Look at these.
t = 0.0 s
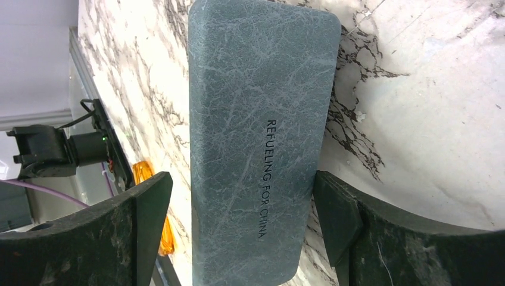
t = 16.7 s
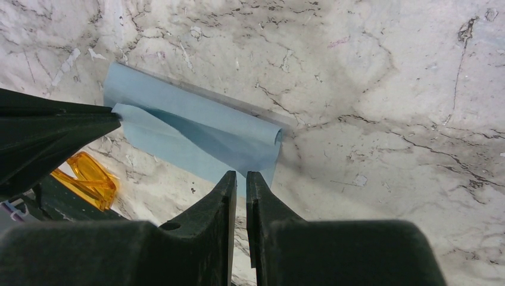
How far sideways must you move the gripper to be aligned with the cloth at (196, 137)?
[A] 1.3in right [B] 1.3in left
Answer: [B] 1.3in left
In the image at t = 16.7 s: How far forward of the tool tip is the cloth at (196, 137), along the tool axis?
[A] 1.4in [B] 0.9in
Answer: [A] 1.4in
